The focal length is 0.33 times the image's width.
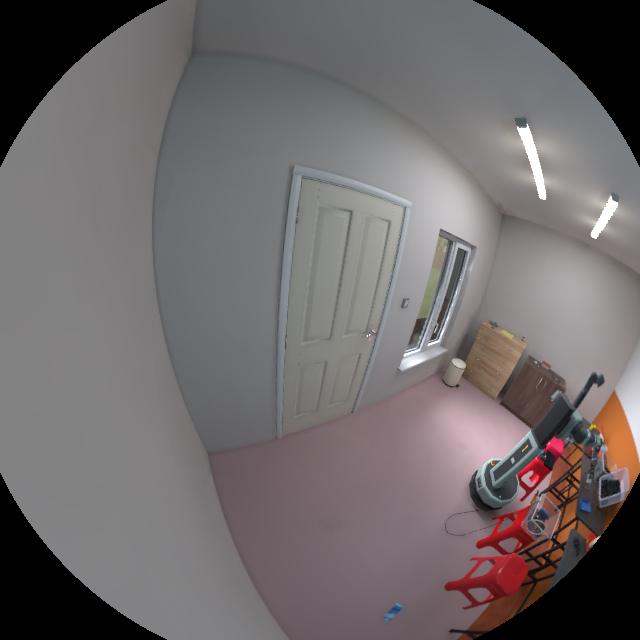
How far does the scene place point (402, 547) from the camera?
2.698 feet

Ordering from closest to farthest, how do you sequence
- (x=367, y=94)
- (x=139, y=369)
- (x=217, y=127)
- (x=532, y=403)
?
(x=139, y=369) → (x=217, y=127) → (x=367, y=94) → (x=532, y=403)

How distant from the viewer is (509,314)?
7.863 feet

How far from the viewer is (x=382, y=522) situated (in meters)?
1.044

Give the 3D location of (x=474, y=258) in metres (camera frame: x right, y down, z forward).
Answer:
(1.944, -0.774, 2.124)

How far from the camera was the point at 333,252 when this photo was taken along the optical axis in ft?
3.921

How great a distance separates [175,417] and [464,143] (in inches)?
102.04

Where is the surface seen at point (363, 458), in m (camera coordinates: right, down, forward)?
(0.391, 1.244, 1.615)

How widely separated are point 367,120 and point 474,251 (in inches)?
82.66

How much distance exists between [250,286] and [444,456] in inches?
90.72

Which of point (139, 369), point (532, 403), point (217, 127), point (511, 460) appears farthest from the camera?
point (532, 403)

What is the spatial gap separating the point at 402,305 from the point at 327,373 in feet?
2.743

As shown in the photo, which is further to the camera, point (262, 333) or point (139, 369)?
point (262, 333)

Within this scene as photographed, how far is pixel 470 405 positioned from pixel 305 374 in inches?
95.79

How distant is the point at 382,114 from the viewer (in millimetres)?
869

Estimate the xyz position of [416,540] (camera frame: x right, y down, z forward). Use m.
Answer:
(0.722, 1.649, 0.858)

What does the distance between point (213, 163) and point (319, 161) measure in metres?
0.530

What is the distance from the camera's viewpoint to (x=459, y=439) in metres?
1.774

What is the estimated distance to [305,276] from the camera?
1175 millimetres

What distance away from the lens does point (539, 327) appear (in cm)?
194.1

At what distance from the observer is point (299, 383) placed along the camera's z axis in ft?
5.075

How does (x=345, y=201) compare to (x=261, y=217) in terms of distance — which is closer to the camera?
(x=261, y=217)

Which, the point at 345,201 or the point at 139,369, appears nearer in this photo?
the point at 139,369
